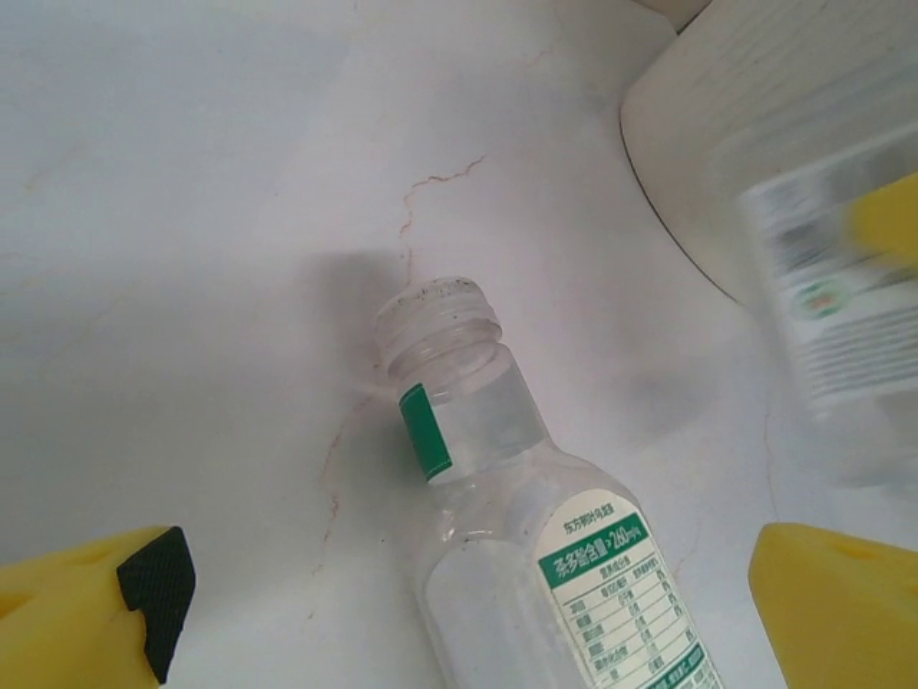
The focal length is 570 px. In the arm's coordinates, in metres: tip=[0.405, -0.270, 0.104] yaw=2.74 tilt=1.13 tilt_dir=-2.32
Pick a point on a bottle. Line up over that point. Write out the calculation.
Bottle: at (547, 589)
Spot straight below the gripper: (287, 611)
Offset right in the image ≈ 0.044 m
Offset up in the image ≈ 0.001 m
Image right, in the arm's axes = (cos(yaw), sin(yaw)) = (cos(2.74), sin(2.74)) = (-0.920, 0.391)
Image up, in the arm's axes = (-sin(yaw), cos(yaw)) = (-0.391, -0.920)
Move = offset right · image right + offset up · image up = 0.044 · (-0.920, 0.391) + 0.001 · (-0.391, -0.920) = (-0.041, 0.016) m
Target = tip + move = (0.405, -0.270) + (-0.041, 0.016) = (0.364, -0.254) m
Distance to move = √((-0.041)² + 0.016²) = 0.044 m
Lined up to begin with (within 0.02 m)? 0.044 ≥ 0.02, so no
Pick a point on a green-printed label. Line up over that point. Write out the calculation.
Green-printed label: at (610, 541)
Spot straight below the gripper: (287, 611)
Offset right in the image ≈ 0.061 m
Offset up in the image ≈ 0.014 m
Image right, in the arm's axes = (cos(yaw), sin(yaw)) = (cos(2.74), sin(2.74)) = (-0.920, 0.391)
Image up, in the arm's axes = (-sin(yaw), cos(yaw)) = (-0.391, -0.920)
Move = offset right · image right + offset up · image up = 0.061 · (-0.920, 0.391) + 0.014 · (-0.391, -0.920) = (-0.062, 0.011) m
Target = tip + move = (0.405, -0.270) + (-0.062, 0.011) = (0.343, -0.259) m
Distance to move = √((-0.062)² + 0.011²) = 0.063 m
Lined up to begin with (within 0.02 m)? 0.063 ≥ 0.02, so no
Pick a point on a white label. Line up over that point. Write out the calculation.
White label: at (628, 630)
Spot straight below the gripper: (287, 611)
Offset right in the image ≈ 0.064 m
Offset up in the image ≈ -0.008 m
Image right, in the arm's axes = (cos(yaw), sin(yaw)) = (cos(2.74), sin(2.74)) = (-0.920, 0.391)
Image up, in the arm's axes = (-sin(yaw), cos(yaw)) = (-0.391, -0.920)
Move = offset right · image right + offset up · image up = 0.064 · (-0.920, 0.391) + (-0.008) · (-0.391, -0.920) = (-0.056, 0.032) m
Target = tip + move = (0.405, -0.270) + (-0.056, 0.032) = (0.349, -0.238) m
Distance to move = √((-0.056)² + 0.032²) = 0.064 m
Lined up to begin with (within 0.02 m)? 0.064 ≥ 0.02, so no
